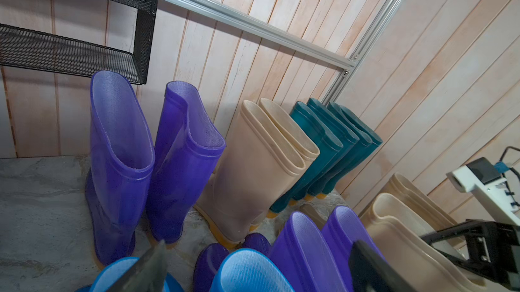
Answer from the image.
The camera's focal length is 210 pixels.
By how much should the gripper move forward to bring its tips level with the beige boot at pixel (262,165)? I need it in centimeters. No need to be exact. Leave out the unit.
22
Work out how far left or right the purple rain boot at pixel (190,144) is from the claw. I need it in centimeters. No need to be exact. Leave out the unit. Count right as positive.
-8
How much farther forward along the approach axis is the purple rain boot at pixel (190,144) than the fingertips? I need it in centimeters. No need to be exact. Leave out the unit.
17
